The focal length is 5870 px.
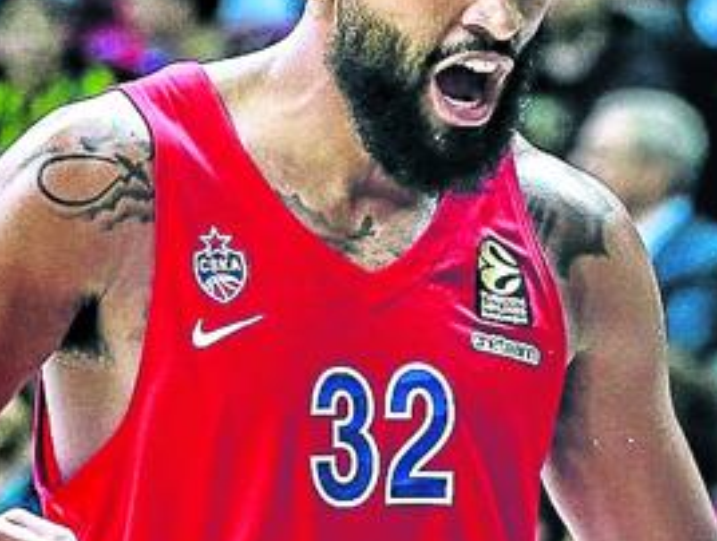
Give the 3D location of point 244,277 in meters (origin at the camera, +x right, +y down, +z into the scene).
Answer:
(-0.13, 0.01, 6.50)

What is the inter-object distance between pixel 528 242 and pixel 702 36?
788 centimetres

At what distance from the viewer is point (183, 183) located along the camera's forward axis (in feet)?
21.5

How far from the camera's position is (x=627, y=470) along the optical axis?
6.96m

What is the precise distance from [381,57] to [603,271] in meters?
0.53

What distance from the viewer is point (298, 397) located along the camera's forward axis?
649 cm

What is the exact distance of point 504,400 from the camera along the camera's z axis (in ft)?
21.9

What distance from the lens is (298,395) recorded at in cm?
649

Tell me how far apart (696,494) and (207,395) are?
2.70 ft

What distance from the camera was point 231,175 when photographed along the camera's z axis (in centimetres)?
660

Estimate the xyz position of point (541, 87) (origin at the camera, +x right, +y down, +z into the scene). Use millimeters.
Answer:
(462, -462, 14798)

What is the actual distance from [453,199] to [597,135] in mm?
7425

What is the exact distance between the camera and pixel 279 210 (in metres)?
6.60

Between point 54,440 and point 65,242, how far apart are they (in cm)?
33

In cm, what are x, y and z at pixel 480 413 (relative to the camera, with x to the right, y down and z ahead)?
(14, 16, 663)

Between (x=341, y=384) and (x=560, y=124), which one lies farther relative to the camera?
(x=560, y=124)

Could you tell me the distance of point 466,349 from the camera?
663cm

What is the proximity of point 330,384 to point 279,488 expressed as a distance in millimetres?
145

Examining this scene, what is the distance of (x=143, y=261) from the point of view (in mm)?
6487

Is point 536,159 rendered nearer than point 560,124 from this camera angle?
Yes

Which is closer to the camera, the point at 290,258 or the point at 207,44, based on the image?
the point at 290,258
